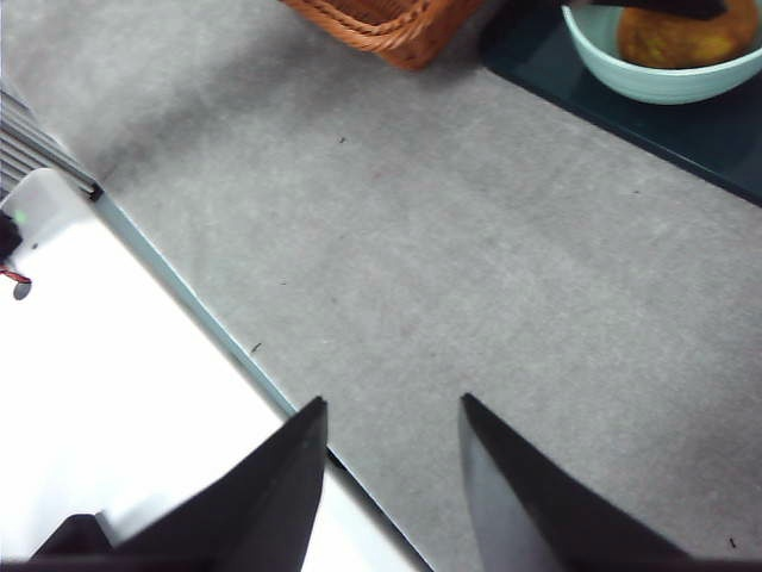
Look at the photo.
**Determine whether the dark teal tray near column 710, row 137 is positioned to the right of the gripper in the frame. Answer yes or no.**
Yes

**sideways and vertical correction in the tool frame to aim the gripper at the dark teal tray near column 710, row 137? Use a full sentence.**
The sideways and vertical offset from the gripper's axis to the dark teal tray near column 710, row 137 is 18 cm to the right and 4 cm up.

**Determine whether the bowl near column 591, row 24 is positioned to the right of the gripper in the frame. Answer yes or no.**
Yes

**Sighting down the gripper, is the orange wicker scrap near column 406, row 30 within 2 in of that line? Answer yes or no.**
No

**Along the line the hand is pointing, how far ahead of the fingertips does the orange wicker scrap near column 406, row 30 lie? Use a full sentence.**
The orange wicker scrap near column 406, row 30 lies ahead of the gripper tips, along the gripper axis, by 25 cm.

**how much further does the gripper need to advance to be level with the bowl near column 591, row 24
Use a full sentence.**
The approach-axis offset between the TCP and the bowl near column 591, row 24 is 24 cm.

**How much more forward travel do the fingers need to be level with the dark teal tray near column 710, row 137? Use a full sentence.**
The forward distance from the fingertips along the gripper's pointing direction to the dark teal tray near column 710, row 137 is 20 cm.

